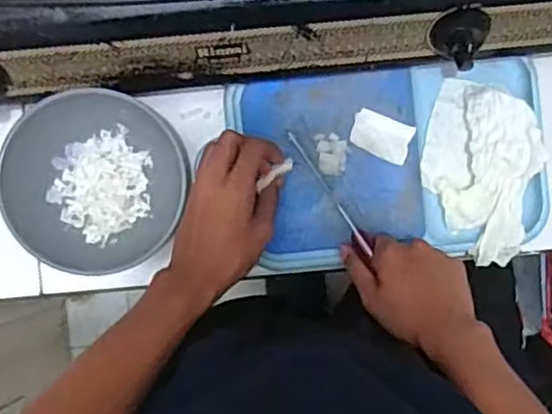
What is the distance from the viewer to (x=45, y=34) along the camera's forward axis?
588 mm

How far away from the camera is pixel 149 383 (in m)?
0.47

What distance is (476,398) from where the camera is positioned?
1.565ft

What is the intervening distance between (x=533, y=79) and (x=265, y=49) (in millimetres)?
260

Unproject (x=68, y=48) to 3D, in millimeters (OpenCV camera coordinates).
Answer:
(-169, -130, 599)

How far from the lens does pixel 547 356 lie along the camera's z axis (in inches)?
49.48

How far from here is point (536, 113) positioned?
650 millimetres

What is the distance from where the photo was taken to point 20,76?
623 mm

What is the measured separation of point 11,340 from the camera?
37.37 inches

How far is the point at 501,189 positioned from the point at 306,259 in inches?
7.81

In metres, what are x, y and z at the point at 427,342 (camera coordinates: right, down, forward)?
(0.121, 0.108, 0.531)

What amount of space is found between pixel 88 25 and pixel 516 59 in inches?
15.43

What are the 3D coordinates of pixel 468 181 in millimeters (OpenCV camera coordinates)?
(190, -24, 655)

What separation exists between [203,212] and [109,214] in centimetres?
13.7

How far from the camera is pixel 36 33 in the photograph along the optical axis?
588 mm

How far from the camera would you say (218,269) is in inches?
22.03
